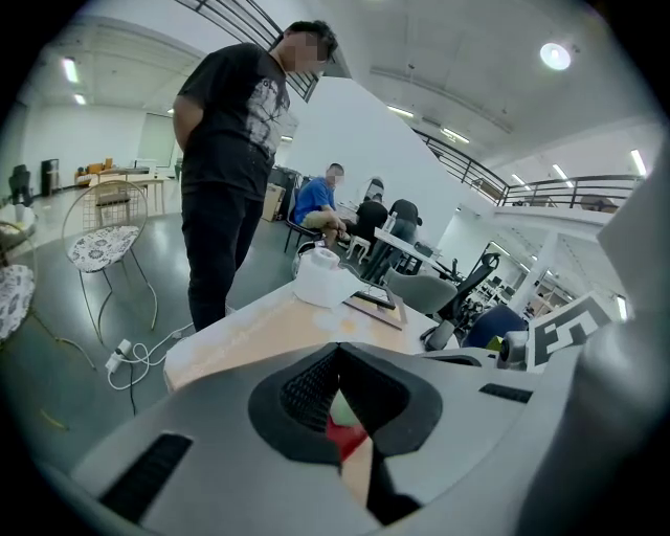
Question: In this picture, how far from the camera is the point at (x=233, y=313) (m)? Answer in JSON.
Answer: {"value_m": 0.283}

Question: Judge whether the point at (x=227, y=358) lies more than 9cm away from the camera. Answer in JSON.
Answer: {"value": true}

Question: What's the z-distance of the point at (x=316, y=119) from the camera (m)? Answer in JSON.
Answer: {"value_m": 2.620}

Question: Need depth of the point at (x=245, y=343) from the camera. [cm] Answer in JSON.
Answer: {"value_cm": 24.1}

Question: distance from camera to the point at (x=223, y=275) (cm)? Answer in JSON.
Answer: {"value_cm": 50.8}

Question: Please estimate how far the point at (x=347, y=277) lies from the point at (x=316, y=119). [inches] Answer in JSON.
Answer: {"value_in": 150.7}

